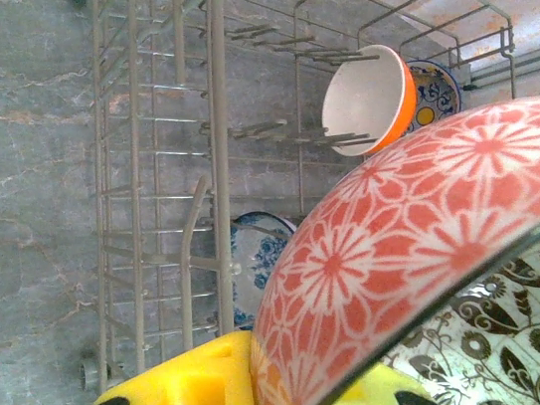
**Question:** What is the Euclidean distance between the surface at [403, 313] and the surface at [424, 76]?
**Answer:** 50.9 centimeters

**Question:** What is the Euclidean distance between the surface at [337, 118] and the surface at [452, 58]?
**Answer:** 42.1 centimeters

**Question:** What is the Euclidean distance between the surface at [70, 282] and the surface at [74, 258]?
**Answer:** 2.0 centimeters

